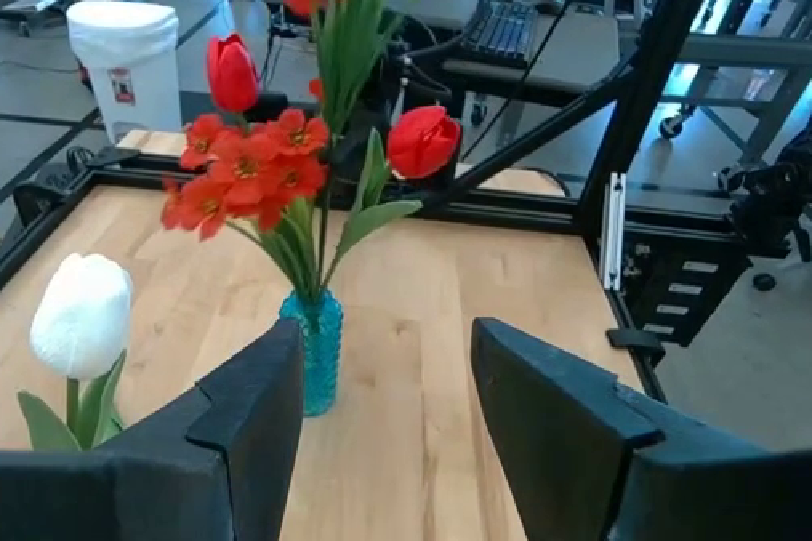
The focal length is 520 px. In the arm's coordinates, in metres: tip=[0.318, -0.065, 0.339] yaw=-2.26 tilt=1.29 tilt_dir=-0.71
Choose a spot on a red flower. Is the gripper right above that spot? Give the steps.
Red flower: at (425, 132)
Going straight down, the gripper lands: below the picture
Gap right in the picture ≈ 0.038 m
Gap up in the picture ≈ 0.190 m
Picture right, in the arm's axes = (cos(yaw), sin(yaw)) = (cos(-2.26), sin(-2.26)) = (-0.636, -0.772)
Picture up, in the arm's axes = (-sin(yaw), cos(yaw)) = (0.772, -0.636)
Move = gap right × picture right + gap up × picture up = 0.038 × (-0.636, -0.772) + 0.190 × (0.772, -0.636) = (0.123, -0.150) m
Goal = tip + move = (0.318, -0.065) + (0.123, -0.150) = (0.441, -0.215) m
Length of the move = √(0.123² + (-0.150)²) = 0.194 m
Lined up (within 0.02 m)? 0.194 ≥ 0.02, so no
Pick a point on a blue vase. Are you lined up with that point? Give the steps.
Blue vase: at (319, 316)
Going straight down, the gripper lands: below the picture
Gap right in the picture ≈ -0.010 m
Gap up in the picture ≈ 0.242 m
Picture right, in the arm's axes = (cos(yaw), sin(yaw)) = (cos(-2.26), sin(-2.26)) = (-0.636, -0.772)
Picture up, in the arm's axes = (-sin(yaw), cos(yaw)) = (0.772, -0.636)
Move = gap right × picture right + gap up × picture up = -0.010 × (-0.636, -0.772) + 0.242 × (0.772, -0.636) = (0.193, -0.146) m
Goal = tip + move = (0.318, -0.065) + (0.193, -0.146) = (0.511, -0.211) m
Length of the move = √(0.193² + (-0.146)²) = 0.242 m
Lined up (within 0.02 m)? 0.242 ≥ 0.02, so no
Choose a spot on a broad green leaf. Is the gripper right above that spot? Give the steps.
Broad green leaf: at (52, 437)
Going straight down, the gripper lands: below the picture
Gap right in the picture ≈ -0.108 m
Gap up in the picture ≈ 0.035 m
Picture right, in the arm's axes = (cos(yaw), sin(yaw)) = (cos(-2.26), sin(-2.26)) = (-0.636, -0.772)
Picture up, in the arm's axes = (-sin(yaw), cos(yaw)) = (0.772, -0.636)
Move = gap right × picture right + gap up × picture up = -0.108 × (-0.636, -0.772) + 0.035 × (0.772, -0.636) = (0.096, 0.061) m
Goal = tip + move = (0.318, -0.065) + (0.096, 0.061) = (0.414, -0.004) m
Length of the move = √(0.096² + 0.061²) = 0.114 m
Lined up (within 0.02 m)? 0.114 ≥ 0.02, so no
